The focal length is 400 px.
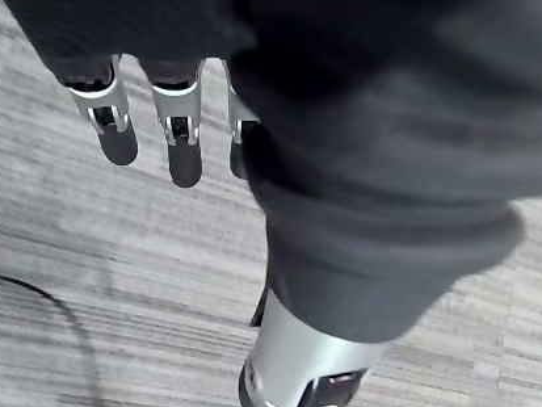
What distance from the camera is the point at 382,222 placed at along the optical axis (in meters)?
0.07

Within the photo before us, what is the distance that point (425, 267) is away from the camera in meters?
0.08

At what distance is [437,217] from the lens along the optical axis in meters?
0.07

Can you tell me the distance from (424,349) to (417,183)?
721 mm

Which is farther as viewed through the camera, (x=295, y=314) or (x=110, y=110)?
(x=110, y=110)

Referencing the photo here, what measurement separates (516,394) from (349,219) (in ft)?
3.02

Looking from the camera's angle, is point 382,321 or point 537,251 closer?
point 382,321

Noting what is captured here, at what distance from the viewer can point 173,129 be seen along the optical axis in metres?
0.18

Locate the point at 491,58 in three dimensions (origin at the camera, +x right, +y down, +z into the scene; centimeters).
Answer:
(2.8, -1.8, 5.6)

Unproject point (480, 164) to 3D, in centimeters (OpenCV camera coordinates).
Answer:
(3.2, -0.6, 6.7)

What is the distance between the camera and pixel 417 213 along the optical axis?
0.07m

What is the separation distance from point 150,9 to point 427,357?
75.2cm

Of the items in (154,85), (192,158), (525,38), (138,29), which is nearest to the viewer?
(525,38)

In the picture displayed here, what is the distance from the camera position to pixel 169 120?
0.588 feet

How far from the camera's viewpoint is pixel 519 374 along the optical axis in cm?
79.2

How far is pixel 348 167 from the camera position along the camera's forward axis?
0.218ft

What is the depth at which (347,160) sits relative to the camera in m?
0.07

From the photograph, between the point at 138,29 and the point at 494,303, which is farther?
the point at 494,303

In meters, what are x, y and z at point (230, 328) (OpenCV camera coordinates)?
(-0.056, 0.173, 0.536)

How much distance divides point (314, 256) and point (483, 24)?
4.6cm

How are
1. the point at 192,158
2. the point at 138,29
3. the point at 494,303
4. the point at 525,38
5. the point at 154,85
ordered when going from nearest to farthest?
the point at 525,38 < the point at 138,29 < the point at 154,85 < the point at 192,158 < the point at 494,303

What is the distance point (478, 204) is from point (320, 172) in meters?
0.03

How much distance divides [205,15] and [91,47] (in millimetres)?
32
